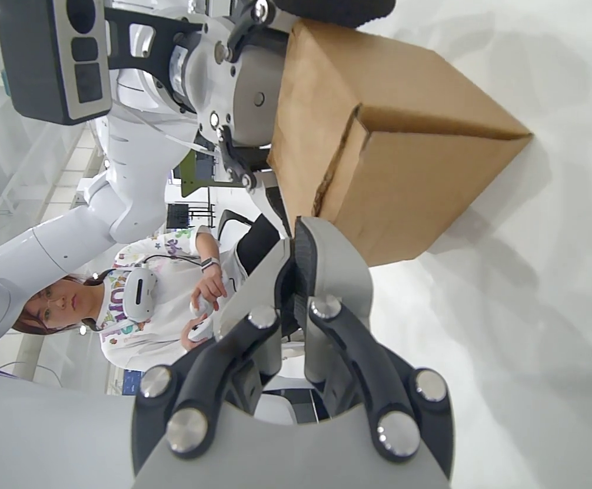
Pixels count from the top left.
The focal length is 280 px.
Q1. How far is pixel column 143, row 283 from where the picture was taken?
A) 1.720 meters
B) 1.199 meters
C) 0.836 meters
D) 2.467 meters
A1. C)

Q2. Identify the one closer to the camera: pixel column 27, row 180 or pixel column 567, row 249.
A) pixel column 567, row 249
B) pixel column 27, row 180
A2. A)

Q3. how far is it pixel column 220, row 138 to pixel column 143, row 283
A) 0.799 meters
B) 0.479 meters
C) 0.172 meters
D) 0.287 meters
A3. A)

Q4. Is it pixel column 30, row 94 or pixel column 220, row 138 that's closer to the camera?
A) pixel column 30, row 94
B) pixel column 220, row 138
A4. A)

